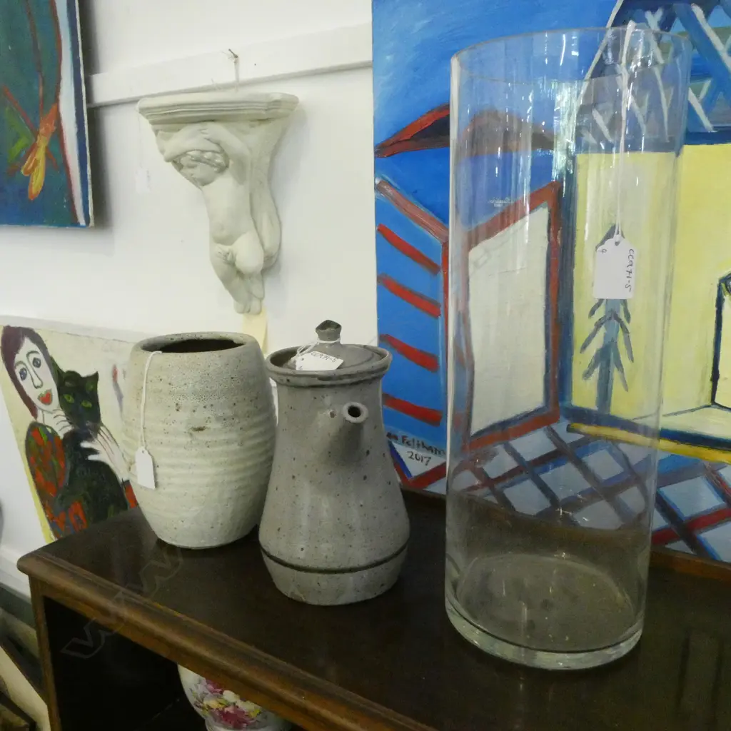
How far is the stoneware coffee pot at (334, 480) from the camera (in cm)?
68.3
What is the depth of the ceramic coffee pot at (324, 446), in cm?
68.3
